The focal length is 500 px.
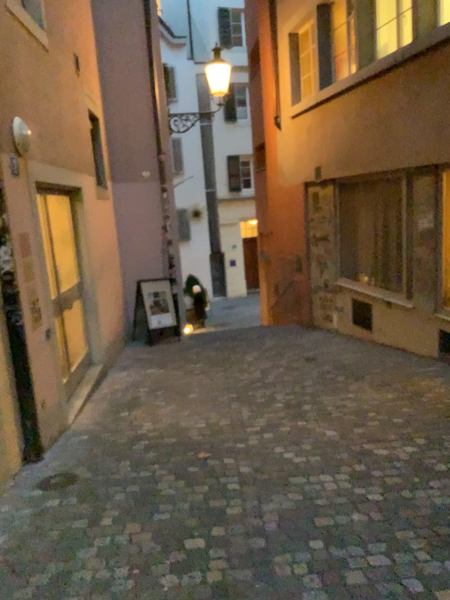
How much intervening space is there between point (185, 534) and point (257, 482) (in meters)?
0.67

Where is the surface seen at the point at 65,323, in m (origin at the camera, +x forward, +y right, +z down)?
(4.86, -1.53, 0.29)

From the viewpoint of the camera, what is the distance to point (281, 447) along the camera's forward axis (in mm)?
3580

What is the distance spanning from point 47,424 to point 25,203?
174 cm

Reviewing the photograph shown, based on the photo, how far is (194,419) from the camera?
4.36m

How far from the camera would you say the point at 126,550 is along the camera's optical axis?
238cm

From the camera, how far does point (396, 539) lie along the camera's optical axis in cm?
235

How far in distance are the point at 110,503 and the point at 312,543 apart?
1186mm

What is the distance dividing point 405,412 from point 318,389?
1074mm

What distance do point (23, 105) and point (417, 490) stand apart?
399 cm

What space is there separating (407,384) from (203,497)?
267cm

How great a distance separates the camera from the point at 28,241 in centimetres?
387

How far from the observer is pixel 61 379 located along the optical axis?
14.8ft

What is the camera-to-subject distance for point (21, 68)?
13.0 ft

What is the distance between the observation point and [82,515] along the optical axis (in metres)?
2.75

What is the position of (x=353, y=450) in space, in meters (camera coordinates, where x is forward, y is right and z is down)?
(3.44, 0.89, 1.07)

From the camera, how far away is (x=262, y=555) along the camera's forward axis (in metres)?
2.28

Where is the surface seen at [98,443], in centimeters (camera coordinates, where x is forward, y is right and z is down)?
(392, -98, 117)
